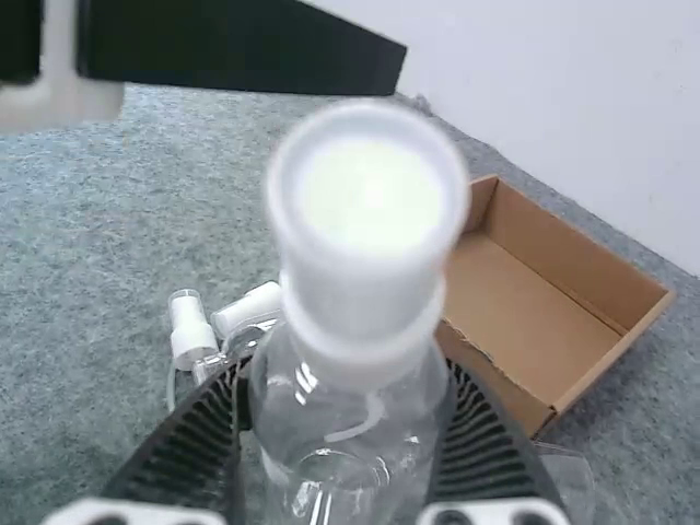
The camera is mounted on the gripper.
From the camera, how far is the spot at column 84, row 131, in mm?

419 millimetres

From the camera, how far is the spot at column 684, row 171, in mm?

422 millimetres

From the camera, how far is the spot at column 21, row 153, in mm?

381 millimetres

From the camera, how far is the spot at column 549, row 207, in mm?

482 millimetres

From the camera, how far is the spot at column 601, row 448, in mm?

281 millimetres

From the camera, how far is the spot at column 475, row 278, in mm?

371 millimetres

